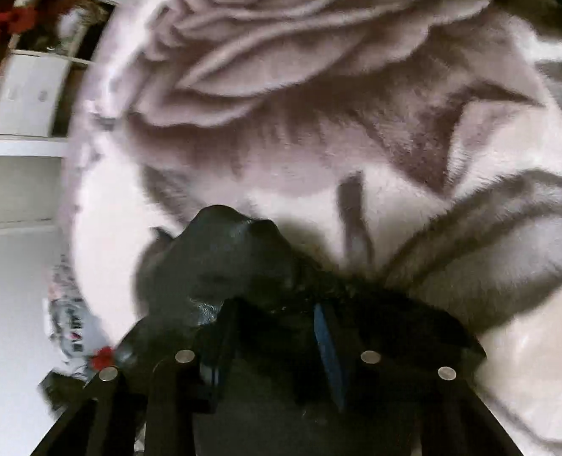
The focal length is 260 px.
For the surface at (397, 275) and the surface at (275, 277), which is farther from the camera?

The surface at (397, 275)

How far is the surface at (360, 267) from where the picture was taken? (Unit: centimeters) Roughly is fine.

About 18 cm

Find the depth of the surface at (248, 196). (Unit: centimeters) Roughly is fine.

About 22 cm

